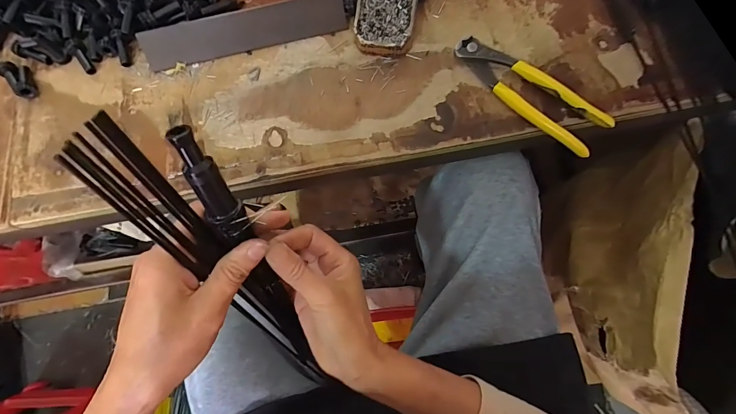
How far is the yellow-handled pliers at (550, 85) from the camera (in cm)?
34.1
